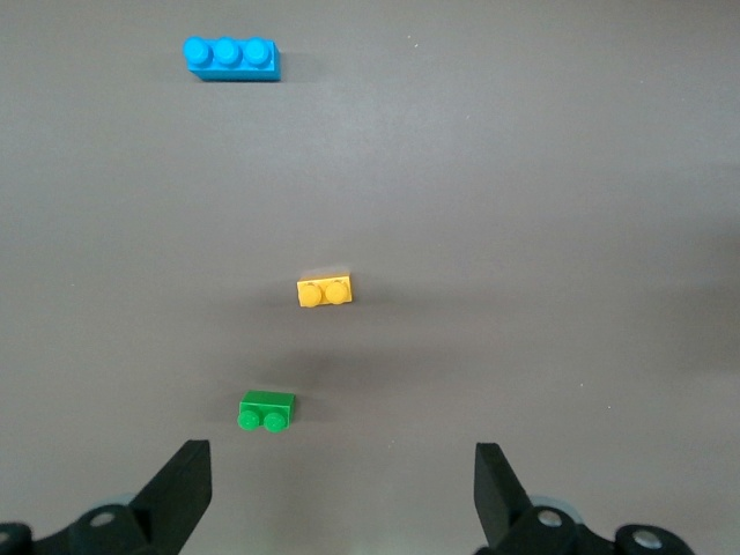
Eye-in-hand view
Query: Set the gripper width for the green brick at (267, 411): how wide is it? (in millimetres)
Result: 65
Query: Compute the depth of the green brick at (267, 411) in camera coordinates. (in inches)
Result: 22.0
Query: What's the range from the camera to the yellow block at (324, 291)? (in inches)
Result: 20.9
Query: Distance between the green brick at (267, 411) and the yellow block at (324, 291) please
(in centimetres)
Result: 16.9
